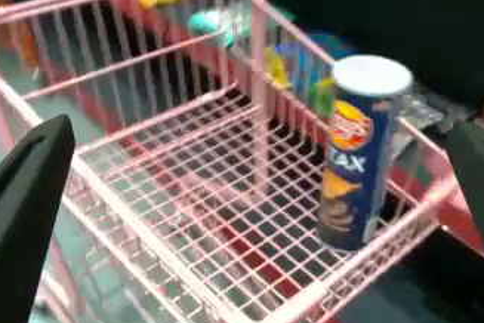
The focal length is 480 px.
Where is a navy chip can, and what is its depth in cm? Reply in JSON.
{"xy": [370, 79], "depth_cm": 43.1}
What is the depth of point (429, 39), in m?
0.95
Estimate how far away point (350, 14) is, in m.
1.05
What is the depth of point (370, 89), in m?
0.42
